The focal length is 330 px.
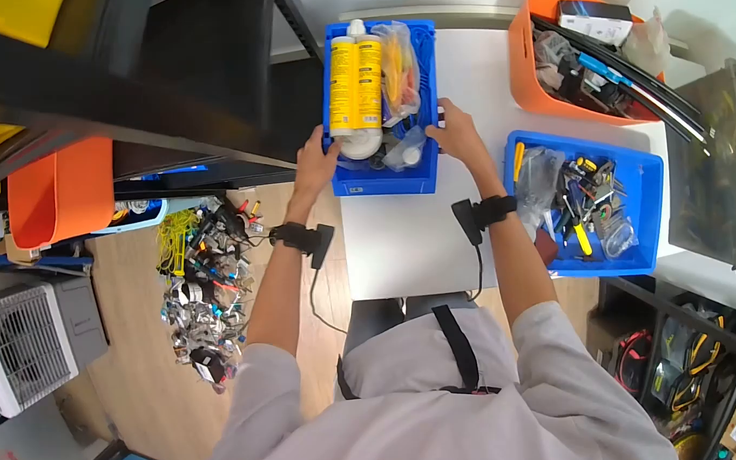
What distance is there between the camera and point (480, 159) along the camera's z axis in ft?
1.437

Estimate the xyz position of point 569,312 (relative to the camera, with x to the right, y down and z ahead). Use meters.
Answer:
(1.038, 0.447, 1.461)

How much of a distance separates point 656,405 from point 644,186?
0.997m

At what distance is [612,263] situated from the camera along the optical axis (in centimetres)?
65.5

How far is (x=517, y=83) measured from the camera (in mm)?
584

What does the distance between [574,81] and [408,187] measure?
40.4 cm

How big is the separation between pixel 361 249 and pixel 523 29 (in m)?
0.568

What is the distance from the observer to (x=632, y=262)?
0.650m

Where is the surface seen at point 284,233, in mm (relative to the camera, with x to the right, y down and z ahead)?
(-120, 5, 467)

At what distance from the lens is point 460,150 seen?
17.68 inches

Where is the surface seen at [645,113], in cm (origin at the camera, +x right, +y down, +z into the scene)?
(65.7, -27.5, 54.7)

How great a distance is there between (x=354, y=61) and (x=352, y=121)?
108 mm

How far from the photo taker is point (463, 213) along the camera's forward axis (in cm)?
48.7

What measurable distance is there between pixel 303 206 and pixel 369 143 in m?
0.176

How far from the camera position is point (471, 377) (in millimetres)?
447

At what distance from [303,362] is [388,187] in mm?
1242

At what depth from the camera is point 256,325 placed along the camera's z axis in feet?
1.374

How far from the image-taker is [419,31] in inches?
19.53
